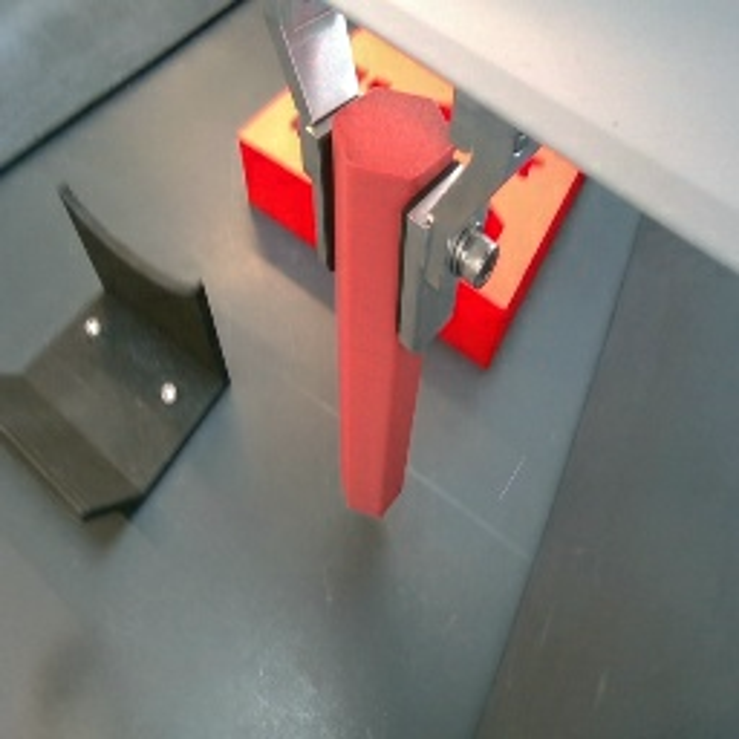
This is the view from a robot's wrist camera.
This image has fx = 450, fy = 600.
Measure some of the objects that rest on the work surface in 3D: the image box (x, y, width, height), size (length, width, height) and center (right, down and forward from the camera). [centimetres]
- red plastic block: [332, 89, 121, 428], [4.4, 3.2, 18.1], [0.3, 0.6, 19.8] cm

